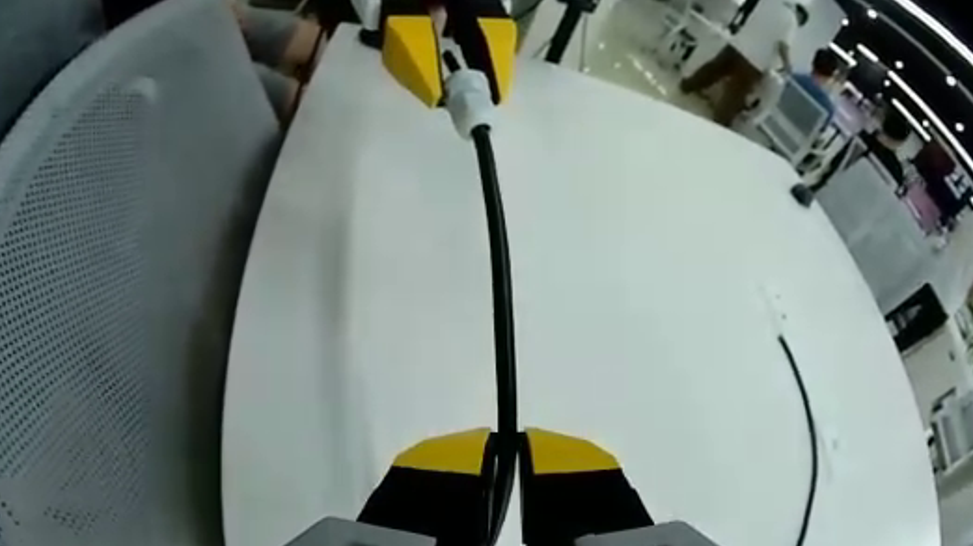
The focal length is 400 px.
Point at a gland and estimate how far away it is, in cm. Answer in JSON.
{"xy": [468, 109], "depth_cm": 15.5}
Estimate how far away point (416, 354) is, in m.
0.254
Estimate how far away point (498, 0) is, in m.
0.186
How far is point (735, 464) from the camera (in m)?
0.270
